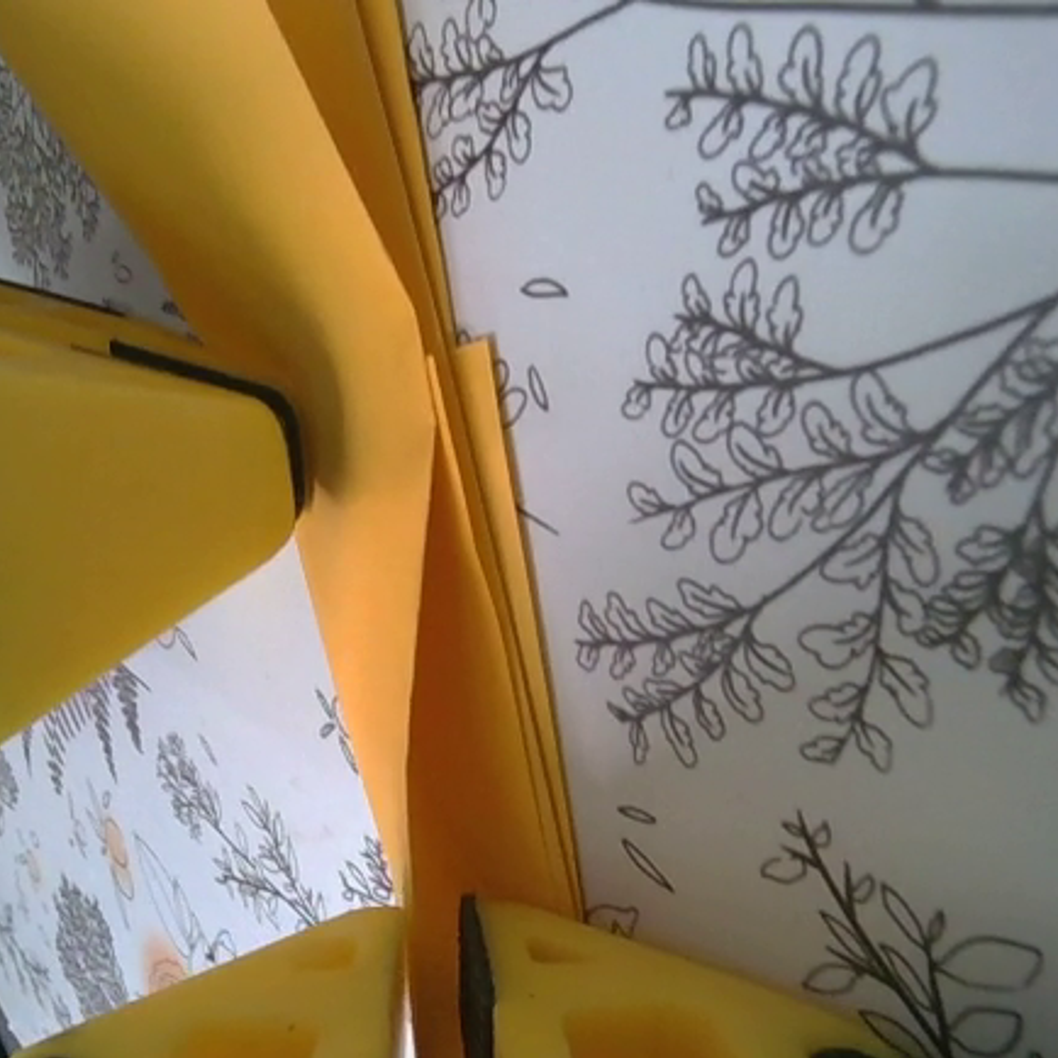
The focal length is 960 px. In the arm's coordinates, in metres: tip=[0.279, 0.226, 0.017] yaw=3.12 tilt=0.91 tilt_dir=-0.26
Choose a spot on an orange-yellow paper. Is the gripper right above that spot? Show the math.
Orange-yellow paper: pixel (244, 132)
Going straight down, the gripper lands at: (454, 940)
Error right in the image ≈ -0.029 m
Error up in the image ≈ 0.077 m
Image right, in the arm's axes = (cos(yaw), sin(yaw)) = (cos(3.12), sin(3.12)) = (-1.000, 0.022)
Image up, in the arm's axes = (-sin(yaw), cos(yaw)) = (-0.022, -1.000)
Move = error right · image right + error up · image up = -0.029 · (-1.000, 0.022) + 0.077 · (-0.022, -1.000) = (0.027, -0.078) m
Target = tip + move = (0.279, 0.226) + (0.027, -0.078) = (0.306, 0.148) m
Length of the move = √(0.027² + (-0.078)²) = 0.083 m
Lined up (within 0.02 m)? 0.083 ≥ 0.02, so no
